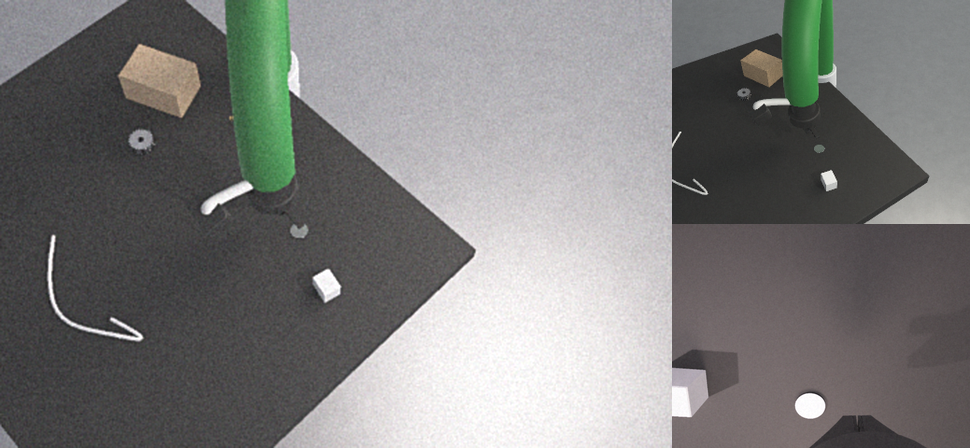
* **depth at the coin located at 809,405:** 7.3 in.
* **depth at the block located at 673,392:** 6.2 in.
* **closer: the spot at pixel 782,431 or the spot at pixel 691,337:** The spot at pixel 691,337.
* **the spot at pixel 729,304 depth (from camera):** 6.3 in.
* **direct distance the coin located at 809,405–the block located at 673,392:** 3.8 in.
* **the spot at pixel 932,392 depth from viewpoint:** 7.1 in.
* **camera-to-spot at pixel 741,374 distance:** 7.1 in.
